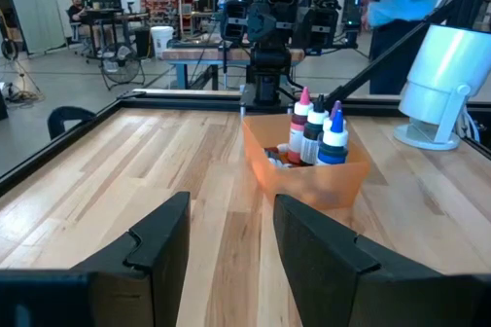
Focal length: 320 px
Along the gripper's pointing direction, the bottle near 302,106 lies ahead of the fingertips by 38 cm.
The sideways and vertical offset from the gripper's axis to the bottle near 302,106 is 13 cm to the right and 4 cm down.
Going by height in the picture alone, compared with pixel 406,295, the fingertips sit higher.
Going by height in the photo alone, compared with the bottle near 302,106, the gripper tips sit lower.
